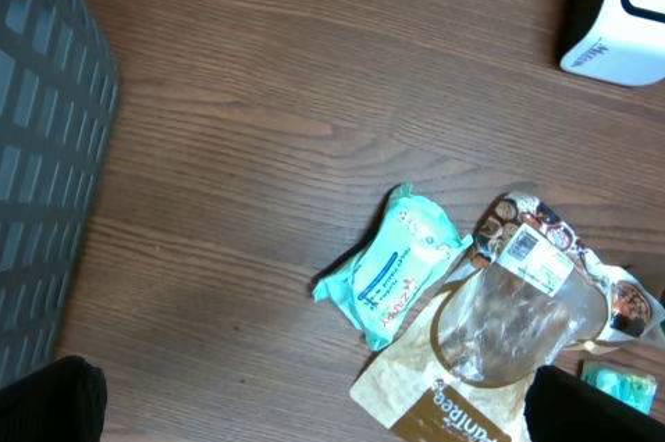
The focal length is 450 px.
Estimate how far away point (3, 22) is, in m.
0.179
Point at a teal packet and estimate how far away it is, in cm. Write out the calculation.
Pixel: (373, 287)
Endpoints: (349, 319), (439, 208)
Size in pixels = sqrt((439 - 349)**2 + (319 - 208)**2) = 143 px
Real size ~ 11.6 cm
Distance from the camera = focal length * real size / size in pixels = 450 * 11.6 / 143 = 36.5 cm
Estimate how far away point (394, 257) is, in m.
0.354
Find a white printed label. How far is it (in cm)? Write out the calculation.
Pixel: (530, 257)
Endpoints: (524, 280), (549, 243)
Size in pixels = sqrt((549 - 524)**2 + (280 - 243)**2) = 45 px
Real size ~ 3.6 cm
Distance from the camera = focal length * real size / size in pixels = 450 * 3.6 / 45 = 36.0 cm
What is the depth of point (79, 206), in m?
0.333
